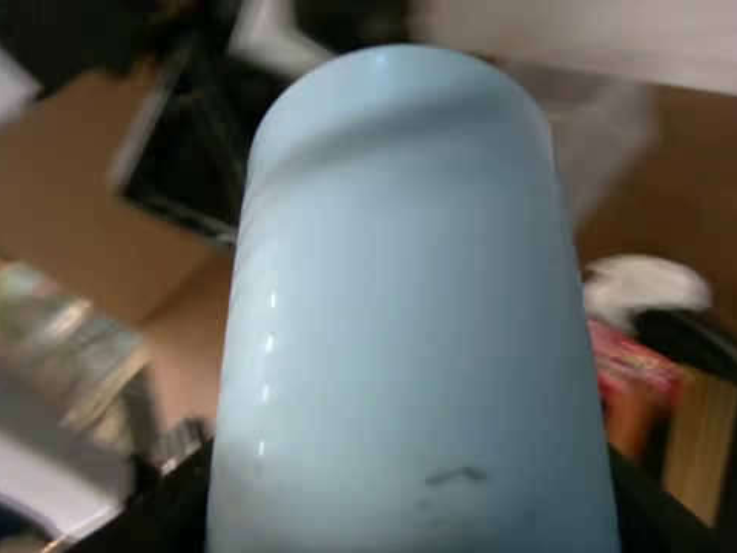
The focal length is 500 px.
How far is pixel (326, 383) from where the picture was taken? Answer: It's 70 millimetres away.
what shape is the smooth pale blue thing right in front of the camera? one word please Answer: cylinder
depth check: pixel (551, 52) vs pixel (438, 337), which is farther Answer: Pixel (551, 52), it's more distant.
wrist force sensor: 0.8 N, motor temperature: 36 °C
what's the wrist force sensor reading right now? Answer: the wrist force sensor reads 0.8 N.
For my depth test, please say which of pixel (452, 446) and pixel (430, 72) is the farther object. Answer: The more distant is pixel (430, 72).
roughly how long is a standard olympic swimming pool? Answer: about 50 metres
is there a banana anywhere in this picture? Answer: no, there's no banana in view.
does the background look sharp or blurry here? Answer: the background looks blurry.
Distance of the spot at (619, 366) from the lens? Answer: I'd estimate 419 millimetres.
